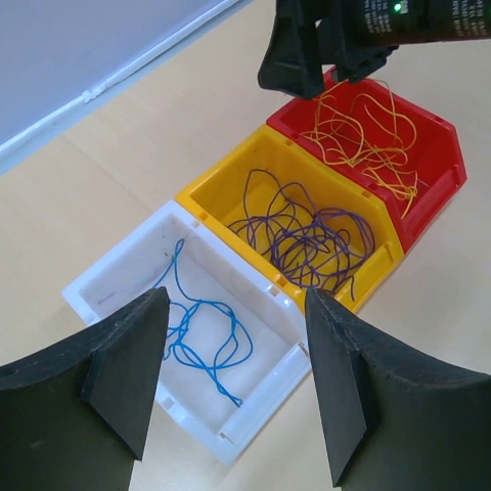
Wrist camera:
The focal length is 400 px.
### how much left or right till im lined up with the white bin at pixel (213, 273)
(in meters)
0.029 m to the left, approximately.

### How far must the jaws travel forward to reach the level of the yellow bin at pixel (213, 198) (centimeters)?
19.4 cm in the pointing direction.

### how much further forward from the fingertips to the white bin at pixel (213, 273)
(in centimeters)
Roughly 13.9 cm ahead of the tips.

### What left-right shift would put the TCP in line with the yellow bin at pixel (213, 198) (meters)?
For the yellow bin at pixel (213, 198): 0.029 m to the left.

